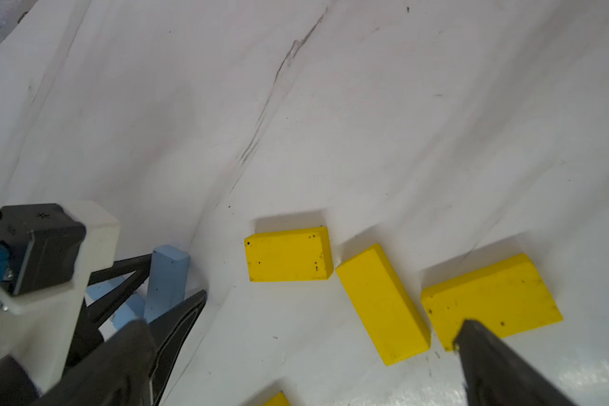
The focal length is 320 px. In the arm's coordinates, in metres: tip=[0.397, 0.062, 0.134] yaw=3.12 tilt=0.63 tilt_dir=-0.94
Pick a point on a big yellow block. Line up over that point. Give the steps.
Big yellow block: at (290, 254)
Spot straight below the gripper: (374, 255)
Gap right in the picture ≈ -0.057 m
Gap up in the picture ≈ -0.006 m
Picture right, in the arm's axes = (cos(yaw), sin(yaw)) = (cos(3.12), sin(3.12)) = (-1.000, 0.022)
Picture up, in the arm's axes = (-sin(yaw), cos(yaw)) = (-0.022, -1.000)
Move = gap right * picture right + gap up * picture up = -0.057 * (-1.000, 0.022) + (-0.006) * (-0.022, -1.000) = (0.057, 0.005) m
New position = tip + move = (0.397, 0.062) + (0.057, 0.005) = (0.454, 0.067) m
Distance to move = sqrt(0.057^2 + 0.005^2) = 0.057 m
Lined up before the move (within 0.02 m)? 0.057 >= 0.02, so no
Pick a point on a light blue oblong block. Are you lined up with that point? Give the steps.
Light blue oblong block: at (171, 260)
Spot straight below the gripper: (374, 255)
Gap right in the picture ≈ -0.164 m
Gap up in the picture ≈ -0.022 m
Picture right, in the arm's axes = (cos(yaw), sin(yaw)) = (cos(3.12), sin(3.12)) = (-1.000, 0.022)
Picture up, in the arm's axes = (-sin(yaw), cos(yaw)) = (-0.022, -1.000)
Move = gap right * picture right + gap up * picture up = -0.164 * (-1.000, 0.022) + (-0.022) * (-0.022, -1.000) = (0.164, 0.018) m
New position = tip + move = (0.397, 0.062) + (0.164, 0.018) = (0.561, 0.080) m
Distance to move = sqrt(0.164^2 + 0.018^2) = 0.165 m
Lined up (within 0.02 m)? 0.165 >= 0.02, so no
